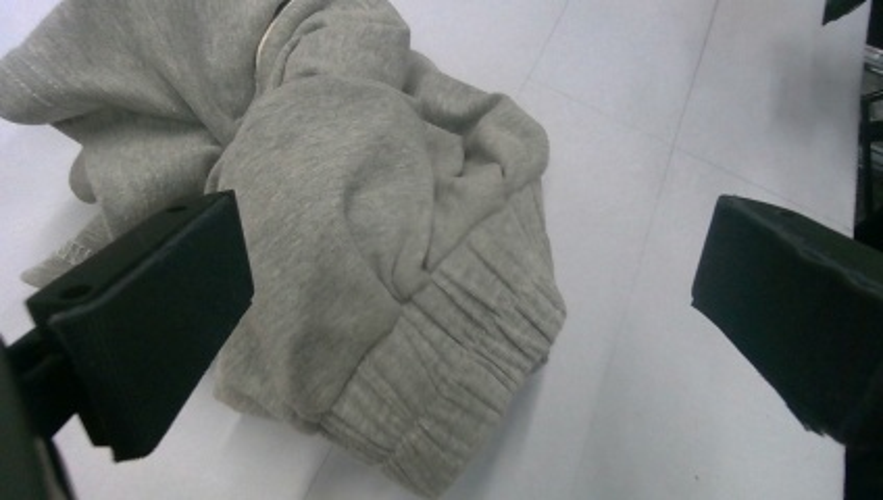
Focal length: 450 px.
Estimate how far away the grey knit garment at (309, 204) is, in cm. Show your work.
Real span ≈ 20.2 cm
Opposite edges: (33, 33), (546, 351)
Span in pixels = sqrt((546 - 33)^2 + (351 - 33)^2) = 604 px
Distance = focal length * real span / span in pixels = 450 * 20.2 / 604 = 15.0 cm
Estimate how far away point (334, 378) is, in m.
0.132
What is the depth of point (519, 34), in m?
0.277
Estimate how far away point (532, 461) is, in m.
0.180
